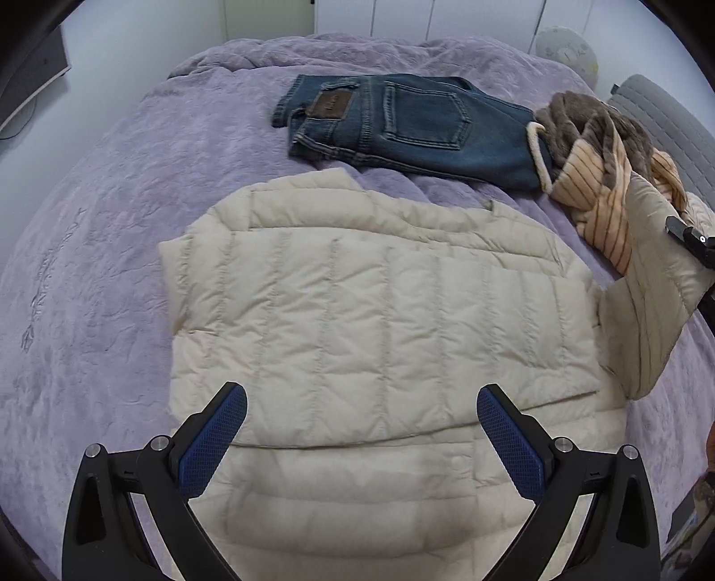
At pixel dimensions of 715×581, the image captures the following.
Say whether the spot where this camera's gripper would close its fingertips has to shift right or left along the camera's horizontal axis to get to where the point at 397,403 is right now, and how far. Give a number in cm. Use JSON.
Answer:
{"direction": "right", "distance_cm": 2.5}

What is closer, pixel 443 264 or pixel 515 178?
pixel 443 264

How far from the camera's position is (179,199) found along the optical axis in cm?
27.4

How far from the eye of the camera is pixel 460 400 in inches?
7.00

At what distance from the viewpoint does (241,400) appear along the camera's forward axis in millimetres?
109

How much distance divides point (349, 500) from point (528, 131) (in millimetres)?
512

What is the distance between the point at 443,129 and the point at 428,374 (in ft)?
1.13

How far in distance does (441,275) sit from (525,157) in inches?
11.59

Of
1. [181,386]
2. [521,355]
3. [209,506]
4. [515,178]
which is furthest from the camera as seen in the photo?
[515,178]

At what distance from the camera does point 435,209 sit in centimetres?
26.7

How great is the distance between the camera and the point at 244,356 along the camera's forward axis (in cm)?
17.7

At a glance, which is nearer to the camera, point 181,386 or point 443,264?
point 181,386

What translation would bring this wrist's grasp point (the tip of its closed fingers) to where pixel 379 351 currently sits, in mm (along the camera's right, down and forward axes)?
(13, -5, 48)

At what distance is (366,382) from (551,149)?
47.5 cm

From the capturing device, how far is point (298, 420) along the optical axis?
0.16 m

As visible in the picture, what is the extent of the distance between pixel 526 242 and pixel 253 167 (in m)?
0.34

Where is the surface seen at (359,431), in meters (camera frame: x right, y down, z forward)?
(0.000, 0.080, 0.162)

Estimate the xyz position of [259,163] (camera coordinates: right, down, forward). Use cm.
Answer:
(-13.0, -18.4, 31.0)

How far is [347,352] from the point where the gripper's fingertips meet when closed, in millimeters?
47

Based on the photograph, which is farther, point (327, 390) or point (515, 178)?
point (515, 178)

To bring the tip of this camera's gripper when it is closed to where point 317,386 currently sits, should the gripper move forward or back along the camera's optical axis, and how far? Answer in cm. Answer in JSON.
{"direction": "forward", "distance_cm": 3.7}

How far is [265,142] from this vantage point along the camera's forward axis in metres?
0.34

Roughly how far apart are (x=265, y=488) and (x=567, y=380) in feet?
0.87

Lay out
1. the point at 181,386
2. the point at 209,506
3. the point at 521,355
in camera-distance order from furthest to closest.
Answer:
the point at 521,355
the point at 181,386
the point at 209,506

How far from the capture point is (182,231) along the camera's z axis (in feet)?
0.83

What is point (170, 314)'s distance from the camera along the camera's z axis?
0.607 ft

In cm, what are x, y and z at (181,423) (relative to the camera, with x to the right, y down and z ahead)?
(-13.3, 8.8, 16.0)
